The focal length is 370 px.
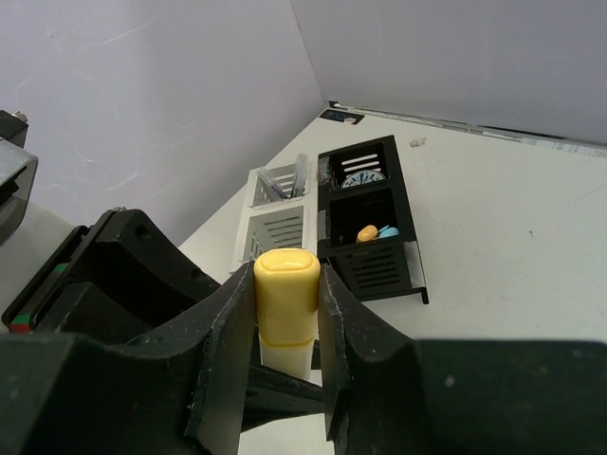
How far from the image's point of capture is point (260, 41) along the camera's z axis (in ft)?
2.394

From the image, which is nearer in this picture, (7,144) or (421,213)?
(7,144)

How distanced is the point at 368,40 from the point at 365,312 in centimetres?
72.0

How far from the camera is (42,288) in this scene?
134 mm

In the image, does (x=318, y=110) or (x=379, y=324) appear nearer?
(x=379, y=324)

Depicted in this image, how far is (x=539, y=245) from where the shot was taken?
0.469m

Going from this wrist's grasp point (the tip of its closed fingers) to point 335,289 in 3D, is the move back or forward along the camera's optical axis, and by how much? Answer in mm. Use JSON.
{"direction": "back", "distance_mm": 34}

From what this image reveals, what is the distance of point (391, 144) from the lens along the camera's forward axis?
1.599ft

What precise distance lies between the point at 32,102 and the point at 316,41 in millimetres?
533

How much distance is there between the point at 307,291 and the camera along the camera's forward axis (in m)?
0.131

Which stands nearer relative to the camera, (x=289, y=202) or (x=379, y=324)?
(x=379, y=324)

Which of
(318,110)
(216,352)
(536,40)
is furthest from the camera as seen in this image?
(318,110)

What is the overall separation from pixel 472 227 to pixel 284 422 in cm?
35.9

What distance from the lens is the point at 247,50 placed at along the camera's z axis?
28.26 inches

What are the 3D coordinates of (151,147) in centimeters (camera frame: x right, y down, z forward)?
(-27.0, -15.2, 65.6)

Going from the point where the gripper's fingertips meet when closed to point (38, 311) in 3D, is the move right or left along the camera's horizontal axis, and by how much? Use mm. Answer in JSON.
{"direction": "left", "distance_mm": 83}

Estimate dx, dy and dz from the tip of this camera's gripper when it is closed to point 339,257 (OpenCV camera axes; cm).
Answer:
(4.6, 1.1, 26.7)

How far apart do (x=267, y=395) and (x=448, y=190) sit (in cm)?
49.9

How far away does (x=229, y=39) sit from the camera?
0.685 metres

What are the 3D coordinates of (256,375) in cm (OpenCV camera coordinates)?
(-2.0, 6.1, 15.8)

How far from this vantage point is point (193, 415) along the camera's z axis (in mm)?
61

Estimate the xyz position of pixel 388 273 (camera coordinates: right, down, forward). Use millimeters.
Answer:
(100, 48, 438)

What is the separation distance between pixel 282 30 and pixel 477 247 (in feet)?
1.895

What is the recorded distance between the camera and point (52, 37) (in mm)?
508

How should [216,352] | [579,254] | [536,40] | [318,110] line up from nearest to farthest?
1. [216,352]
2. [579,254]
3. [536,40]
4. [318,110]

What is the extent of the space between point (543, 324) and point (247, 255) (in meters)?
0.347

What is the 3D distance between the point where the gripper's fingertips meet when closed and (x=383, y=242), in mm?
256
